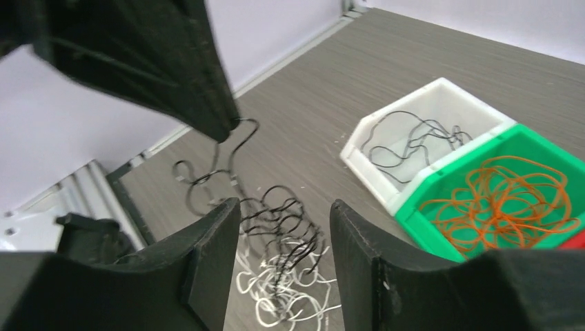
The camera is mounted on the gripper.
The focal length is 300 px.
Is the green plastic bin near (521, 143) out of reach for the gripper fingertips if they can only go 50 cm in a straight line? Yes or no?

no

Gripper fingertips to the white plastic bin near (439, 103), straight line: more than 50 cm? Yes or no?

no

